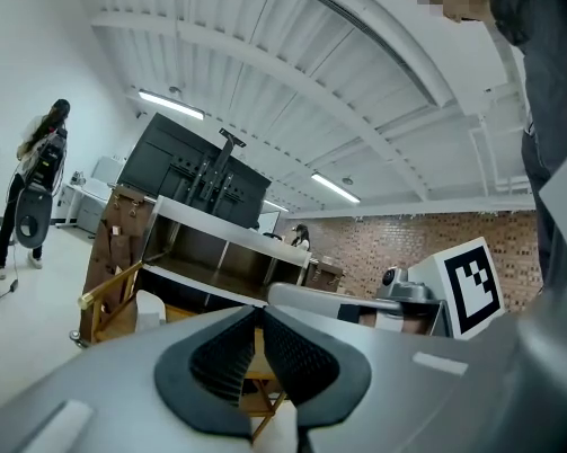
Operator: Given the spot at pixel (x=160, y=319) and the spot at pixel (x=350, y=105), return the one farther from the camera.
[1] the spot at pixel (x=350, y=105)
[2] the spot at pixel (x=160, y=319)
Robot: [1]
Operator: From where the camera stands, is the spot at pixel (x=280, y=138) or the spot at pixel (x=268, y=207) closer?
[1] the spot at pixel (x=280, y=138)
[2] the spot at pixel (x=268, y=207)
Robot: [1]
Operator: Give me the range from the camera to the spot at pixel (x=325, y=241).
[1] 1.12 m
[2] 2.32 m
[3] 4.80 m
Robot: [3]
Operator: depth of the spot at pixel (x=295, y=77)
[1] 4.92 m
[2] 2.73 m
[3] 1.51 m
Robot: [3]
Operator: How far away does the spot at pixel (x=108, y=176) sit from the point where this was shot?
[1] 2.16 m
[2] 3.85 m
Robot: [1]
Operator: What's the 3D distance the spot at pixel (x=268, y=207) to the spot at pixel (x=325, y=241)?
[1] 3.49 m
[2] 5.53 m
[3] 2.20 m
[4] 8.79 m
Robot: [3]
